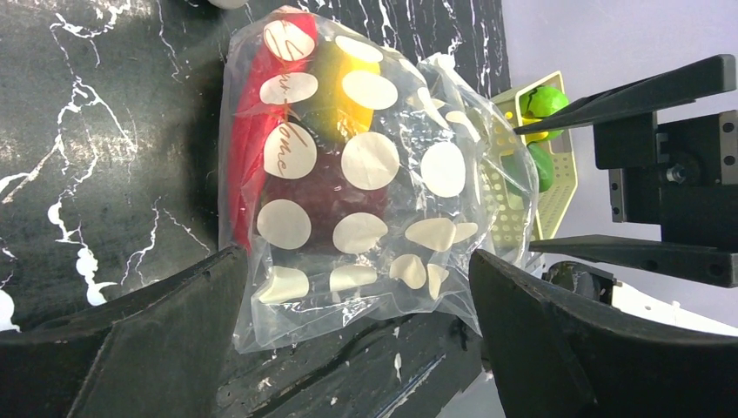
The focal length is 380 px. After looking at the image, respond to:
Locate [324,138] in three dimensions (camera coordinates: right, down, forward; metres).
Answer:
(-0.019, -0.036, 0.184)

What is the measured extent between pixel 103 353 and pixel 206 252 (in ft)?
0.535

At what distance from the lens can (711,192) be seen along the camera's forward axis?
9.27 inches

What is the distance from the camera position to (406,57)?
41.3cm

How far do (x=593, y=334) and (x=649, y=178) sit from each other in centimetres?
26.5

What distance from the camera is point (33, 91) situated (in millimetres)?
166

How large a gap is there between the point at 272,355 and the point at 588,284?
0.381m

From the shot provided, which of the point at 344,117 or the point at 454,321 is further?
the point at 454,321

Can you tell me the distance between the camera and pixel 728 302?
596 millimetres

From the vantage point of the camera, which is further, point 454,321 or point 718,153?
point 454,321

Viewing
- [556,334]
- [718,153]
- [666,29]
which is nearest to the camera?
[556,334]

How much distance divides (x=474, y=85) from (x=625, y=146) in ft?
1.040

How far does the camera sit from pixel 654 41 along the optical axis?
59.5cm

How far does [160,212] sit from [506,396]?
188 mm

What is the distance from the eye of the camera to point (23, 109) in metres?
0.163

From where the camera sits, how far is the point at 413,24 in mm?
431

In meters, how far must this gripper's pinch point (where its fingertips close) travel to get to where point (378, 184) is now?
0.054

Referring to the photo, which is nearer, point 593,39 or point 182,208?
point 182,208

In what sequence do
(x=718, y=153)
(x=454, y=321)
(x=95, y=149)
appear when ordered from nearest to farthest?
(x=95, y=149) < (x=718, y=153) < (x=454, y=321)

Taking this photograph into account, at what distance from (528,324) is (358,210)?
10.9cm

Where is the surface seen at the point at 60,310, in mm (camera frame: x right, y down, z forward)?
(-137, 44, 168)

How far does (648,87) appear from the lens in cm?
23.8

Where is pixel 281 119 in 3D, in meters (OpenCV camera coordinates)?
(-0.039, -0.045, 0.182)

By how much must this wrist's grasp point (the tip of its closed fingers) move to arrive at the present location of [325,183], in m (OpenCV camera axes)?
(-0.016, -0.032, 0.034)

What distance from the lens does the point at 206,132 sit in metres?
0.229

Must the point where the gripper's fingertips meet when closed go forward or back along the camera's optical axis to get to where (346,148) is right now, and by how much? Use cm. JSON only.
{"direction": "forward", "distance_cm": 3.8}

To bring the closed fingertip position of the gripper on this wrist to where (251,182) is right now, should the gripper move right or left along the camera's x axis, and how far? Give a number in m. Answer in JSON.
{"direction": "left", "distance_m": 0.051}
